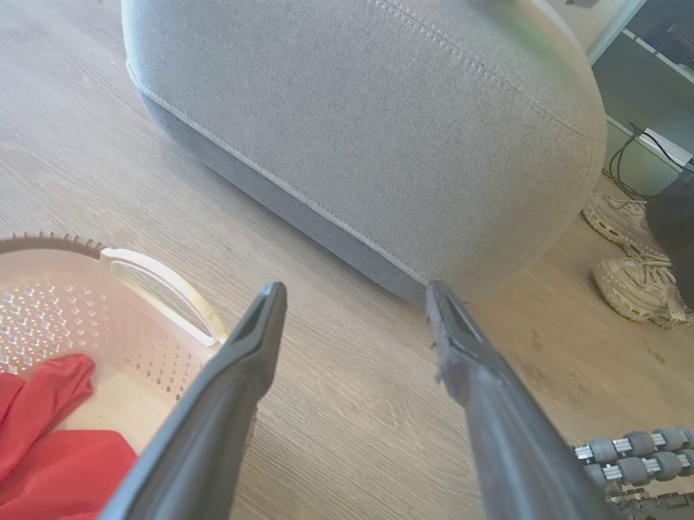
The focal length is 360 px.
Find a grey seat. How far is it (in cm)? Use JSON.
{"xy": [396, 118], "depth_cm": 33.8}
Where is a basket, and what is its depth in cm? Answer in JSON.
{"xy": [30, 298], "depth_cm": 26.5}
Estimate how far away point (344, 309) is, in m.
0.51
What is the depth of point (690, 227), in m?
0.87
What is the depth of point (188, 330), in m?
0.26
